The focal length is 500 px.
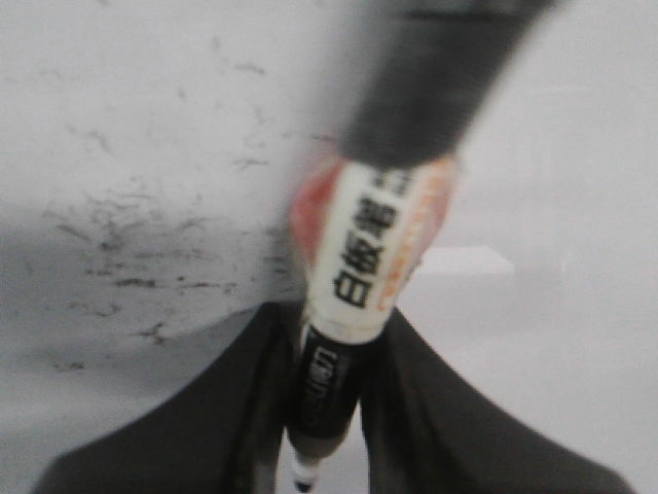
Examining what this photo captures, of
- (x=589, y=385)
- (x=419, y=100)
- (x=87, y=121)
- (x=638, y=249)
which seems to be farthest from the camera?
(x=589, y=385)

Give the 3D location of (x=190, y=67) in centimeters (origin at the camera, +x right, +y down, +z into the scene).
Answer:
(-2.5, -2.8, 9.1)

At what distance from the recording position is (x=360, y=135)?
81 mm

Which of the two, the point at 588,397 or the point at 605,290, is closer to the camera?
the point at 605,290

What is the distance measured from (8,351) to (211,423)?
82mm

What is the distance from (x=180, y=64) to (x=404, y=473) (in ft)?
0.26

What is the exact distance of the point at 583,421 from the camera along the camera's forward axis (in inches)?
6.07

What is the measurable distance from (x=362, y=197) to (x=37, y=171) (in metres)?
0.07

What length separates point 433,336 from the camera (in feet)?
0.43

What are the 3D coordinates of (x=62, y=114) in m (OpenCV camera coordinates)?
(-0.049, -0.020, 0.094)

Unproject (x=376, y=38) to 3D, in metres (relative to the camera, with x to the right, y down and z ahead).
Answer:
(0.008, -0.033, 0.090)

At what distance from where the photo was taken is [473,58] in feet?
0.24

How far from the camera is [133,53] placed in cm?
8.9

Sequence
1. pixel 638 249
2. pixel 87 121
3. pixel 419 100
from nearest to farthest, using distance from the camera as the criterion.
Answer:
pixel 419 100, pixel 87 121, pixel 638 249

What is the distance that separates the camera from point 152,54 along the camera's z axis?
3.51 inches

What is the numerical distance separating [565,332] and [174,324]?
0.10 metres

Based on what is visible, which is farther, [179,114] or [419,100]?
[179,114]

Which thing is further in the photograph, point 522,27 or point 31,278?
point 31,278

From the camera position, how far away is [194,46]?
89mm

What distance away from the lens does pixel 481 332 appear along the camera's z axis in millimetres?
131

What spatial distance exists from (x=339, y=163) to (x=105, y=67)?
0.05 meters

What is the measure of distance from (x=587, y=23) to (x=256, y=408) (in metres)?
0.09

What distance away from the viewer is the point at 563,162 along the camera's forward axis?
0.11 metres
